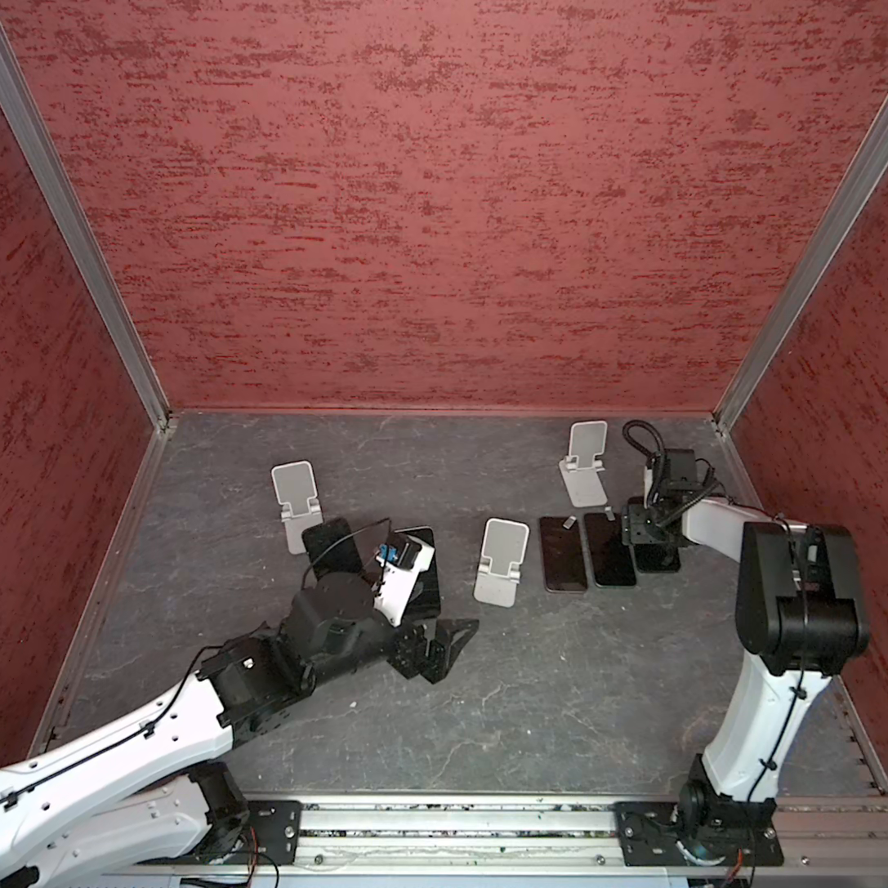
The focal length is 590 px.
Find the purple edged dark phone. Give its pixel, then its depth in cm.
(563, 561), 100.8 cm
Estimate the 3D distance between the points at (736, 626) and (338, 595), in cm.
40.2
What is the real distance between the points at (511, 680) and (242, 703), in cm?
48.9
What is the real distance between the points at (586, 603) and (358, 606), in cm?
55.0
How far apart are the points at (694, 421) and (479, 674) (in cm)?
71.5
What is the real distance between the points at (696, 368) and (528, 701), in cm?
73.7
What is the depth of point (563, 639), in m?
0.93
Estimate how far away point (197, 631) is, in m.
0.93
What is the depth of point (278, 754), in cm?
82.0
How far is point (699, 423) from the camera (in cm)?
123.1
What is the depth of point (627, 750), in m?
0.83
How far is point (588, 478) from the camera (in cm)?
112.3
